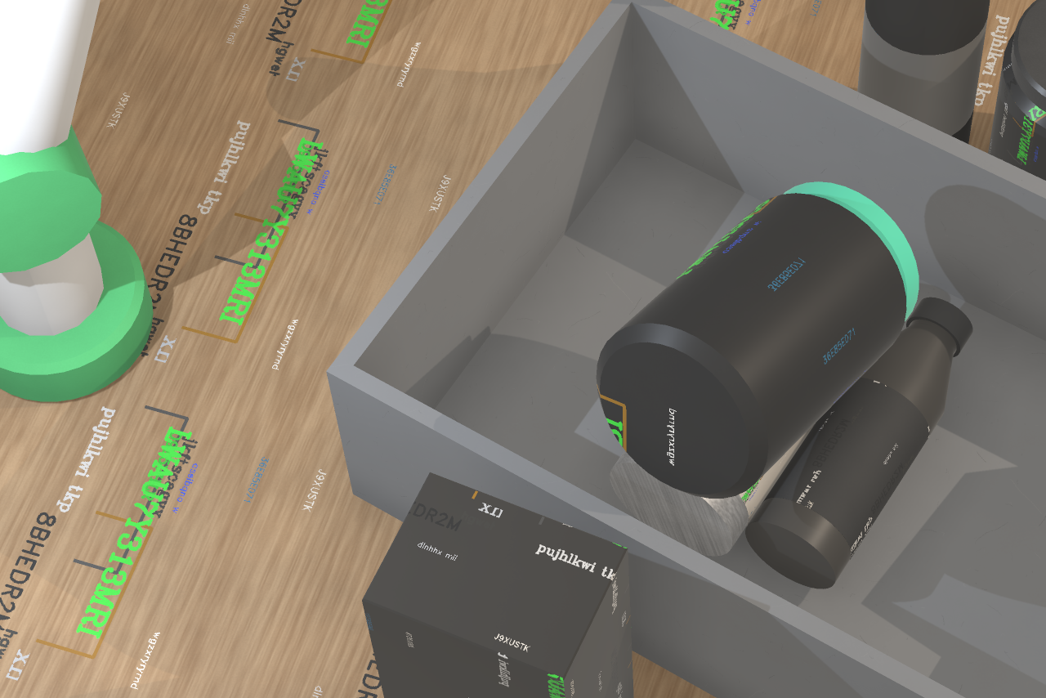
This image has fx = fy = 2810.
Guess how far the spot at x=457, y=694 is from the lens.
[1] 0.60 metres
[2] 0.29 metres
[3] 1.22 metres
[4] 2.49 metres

[3] 1.22 metres

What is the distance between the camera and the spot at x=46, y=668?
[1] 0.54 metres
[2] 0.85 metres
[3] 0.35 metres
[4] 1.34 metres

[4] 1.34 metres

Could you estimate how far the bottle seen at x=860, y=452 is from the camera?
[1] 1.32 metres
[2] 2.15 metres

[1] 1.32 metres

